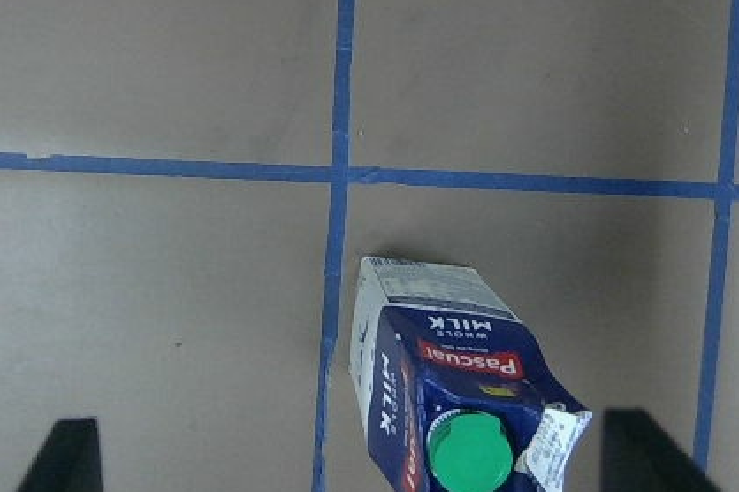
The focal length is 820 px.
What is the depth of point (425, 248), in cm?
50.6
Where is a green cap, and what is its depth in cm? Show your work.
Position in the image: (467, 445)
Opposite edges: (432, 469), (507, 440)
Size in the image = sqrt((507 - 432)^2 + (469 - 440)^2) = 80 px
True size ≈ 3.1 cm
Depth = focal length * true size / size in the image = 820 * 3.1 / 80 = 31.8 cm
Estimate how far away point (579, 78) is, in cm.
50.0
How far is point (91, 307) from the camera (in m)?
0.51
